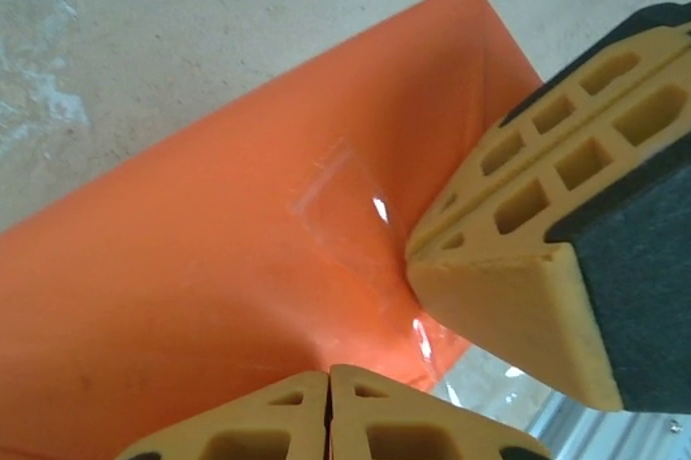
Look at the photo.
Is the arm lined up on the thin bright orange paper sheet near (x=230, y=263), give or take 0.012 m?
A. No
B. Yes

A

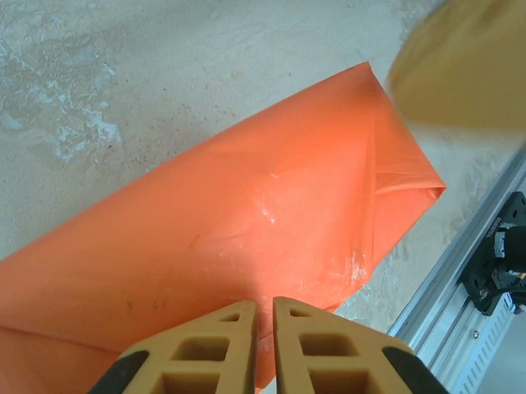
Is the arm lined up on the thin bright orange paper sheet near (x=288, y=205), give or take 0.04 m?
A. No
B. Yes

B

